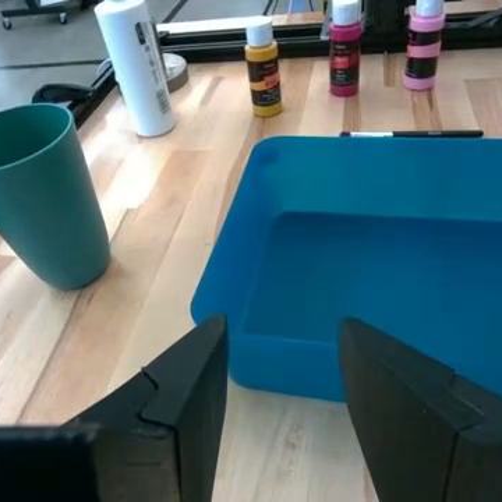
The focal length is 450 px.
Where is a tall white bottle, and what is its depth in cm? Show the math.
Position in the image: (137, 82)
Edges: (115, 73), (159, 59)
Span in the image = √((159 − 115)² + (73 − 59)²) = 46 px
Physical span ≈ 4.7 cm
Distance from the camera = focal length × physical span ÷ span in the image = 450 × 4.7 ÷ 46 = 46.0 cm
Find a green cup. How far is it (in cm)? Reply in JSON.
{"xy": [20, 176], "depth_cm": 27.6}
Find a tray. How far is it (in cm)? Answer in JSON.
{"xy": [494, 246], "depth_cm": 32.9}
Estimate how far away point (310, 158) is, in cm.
34.9
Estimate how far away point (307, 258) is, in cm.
34.6
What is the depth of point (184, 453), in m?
0.07
